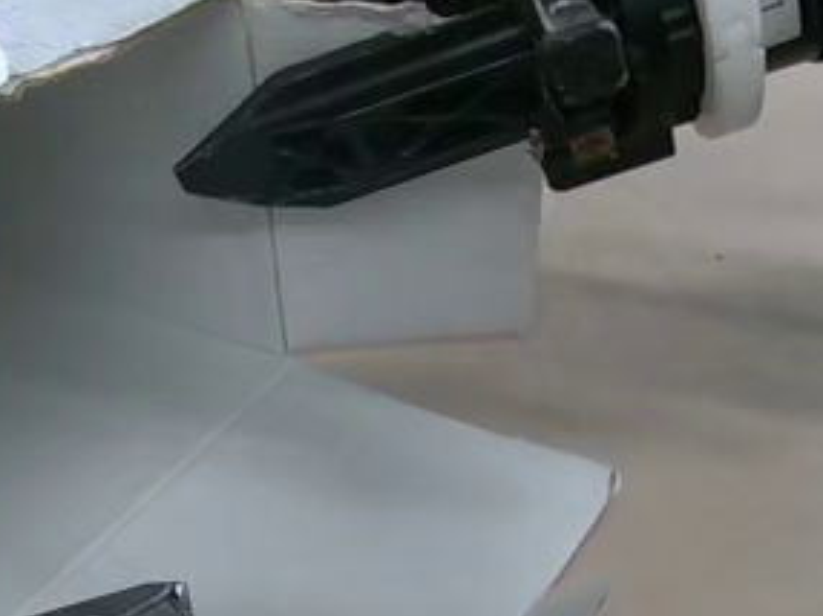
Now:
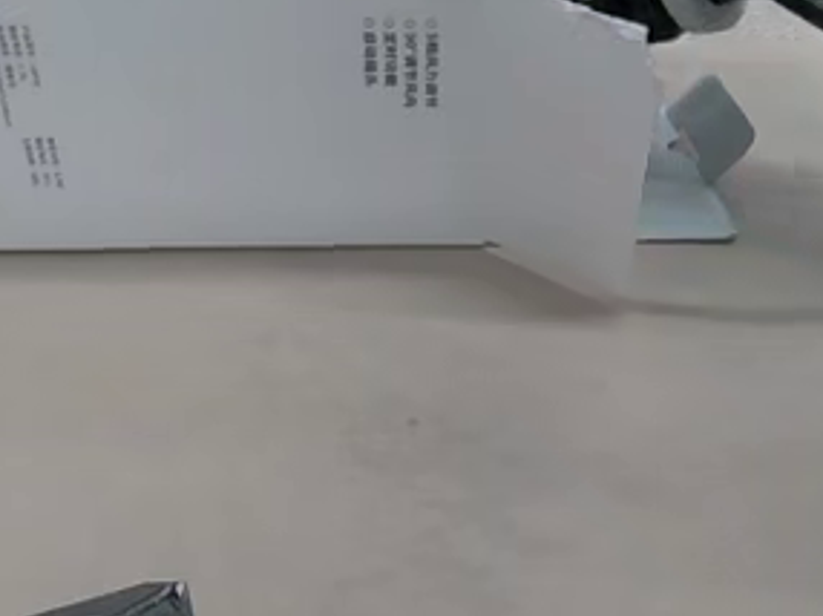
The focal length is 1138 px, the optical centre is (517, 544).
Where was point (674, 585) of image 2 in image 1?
out of view
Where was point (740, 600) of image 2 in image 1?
out of view
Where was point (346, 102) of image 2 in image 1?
out of view
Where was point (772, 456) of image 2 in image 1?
out of view
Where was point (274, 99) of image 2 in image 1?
out of view
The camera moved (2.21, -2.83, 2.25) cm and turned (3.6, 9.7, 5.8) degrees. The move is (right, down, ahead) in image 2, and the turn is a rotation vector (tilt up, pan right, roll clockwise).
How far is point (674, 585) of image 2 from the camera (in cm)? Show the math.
In image 1: out of view, so can't triangulate
Estimated depth ≈ 24.9 cm
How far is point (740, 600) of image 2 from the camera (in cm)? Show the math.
In image 1: out of view, so can't triangulate
Estimated depth ≈ 24.7 cm
